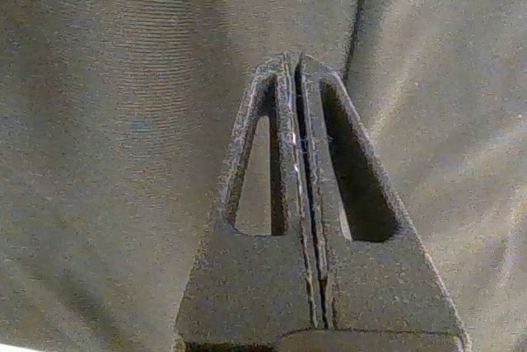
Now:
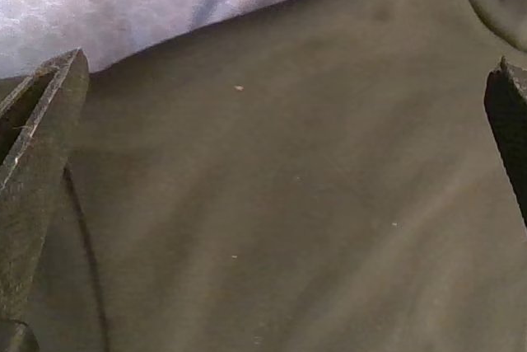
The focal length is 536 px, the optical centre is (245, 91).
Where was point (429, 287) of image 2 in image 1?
[521, 187]
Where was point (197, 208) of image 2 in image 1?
[415, 24]
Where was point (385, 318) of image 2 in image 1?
[487, 196]
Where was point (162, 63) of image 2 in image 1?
out of view
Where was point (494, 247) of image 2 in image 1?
out of view
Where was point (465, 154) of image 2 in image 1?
out of view
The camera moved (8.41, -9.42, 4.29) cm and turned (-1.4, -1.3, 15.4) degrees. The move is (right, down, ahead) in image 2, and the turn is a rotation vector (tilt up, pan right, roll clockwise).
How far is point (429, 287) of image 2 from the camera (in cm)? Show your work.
In image 1: (521, 187)
Lens distortion: small
With the camera's turn undone = (521, 187) rotated by (1.4, 1.3, -15.4) degrees = (550, 96)
Disparity in y = 96 − 287 = -191 px
Pixels from centre = 96 − 91 = 5 px
Depth = (focal length × move down − pixels from centre × move ahead) / disparity = (536 × (-9.42) − 5 × 4.29) / (-191) = (-5049.12 − 21.45) / (-191) = -5070.57 / (-191) = 26.5 cm
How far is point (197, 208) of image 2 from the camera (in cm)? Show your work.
In image 1: (415, 24)
Lens distortion: small
With the camera's turn undone = (415, 24) rotated by (1.4, 1.3, -15.4) degrees = (403, -35)
Disparity in y = -35 − 208 = -243 px
Pixels from centre = -35 − 91 = -126 px
Depth = (focal length × move down − pixels from centre × move ahead) / disparity = (536 × (-9.42) − (-126) × 4.29) / (-243) = (-5049.12 − (-540.54)) / (-243) = -4508.58 / (-243) = 18.6 cm
